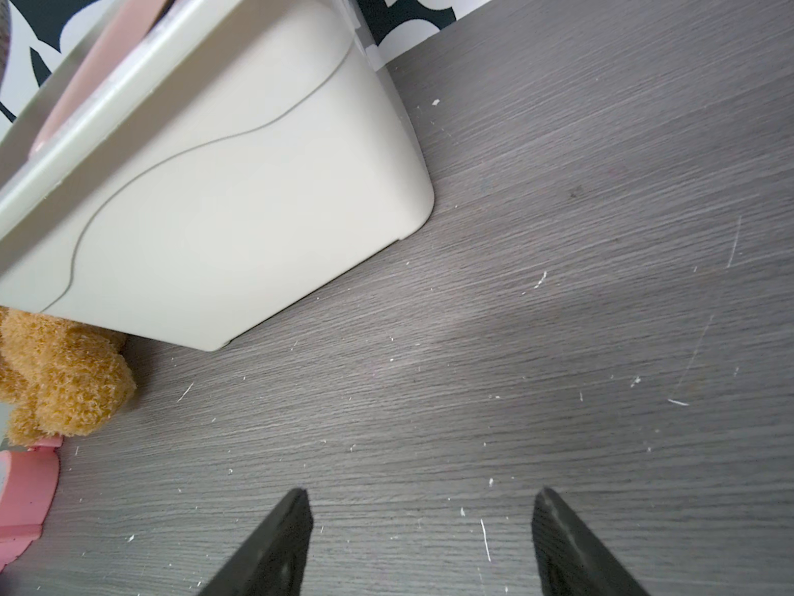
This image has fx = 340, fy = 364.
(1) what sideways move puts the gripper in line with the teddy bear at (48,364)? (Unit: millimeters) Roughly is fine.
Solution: 373 mm left
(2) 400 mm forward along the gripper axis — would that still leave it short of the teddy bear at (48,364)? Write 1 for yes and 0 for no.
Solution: 0
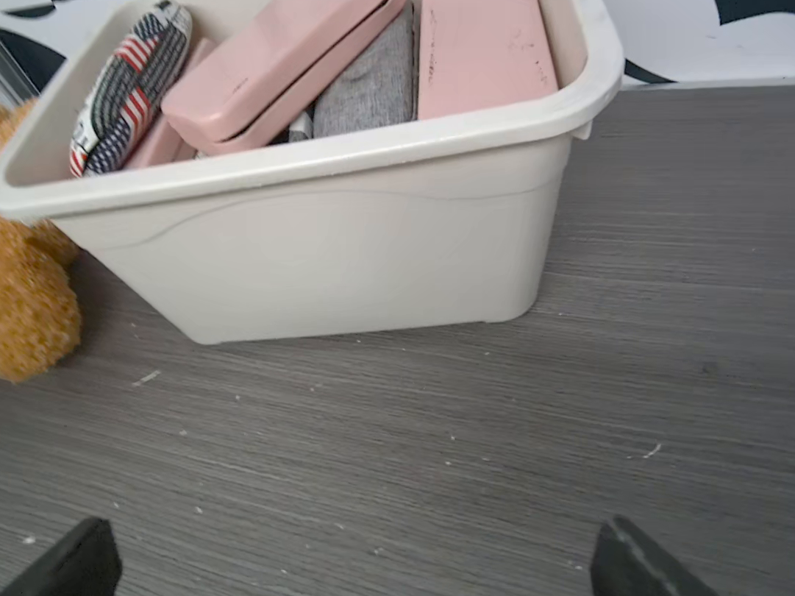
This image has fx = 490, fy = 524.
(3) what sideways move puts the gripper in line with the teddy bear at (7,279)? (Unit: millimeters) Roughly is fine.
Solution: 275 mm left
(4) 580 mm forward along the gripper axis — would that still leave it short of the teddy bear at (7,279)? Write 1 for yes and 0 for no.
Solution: 0
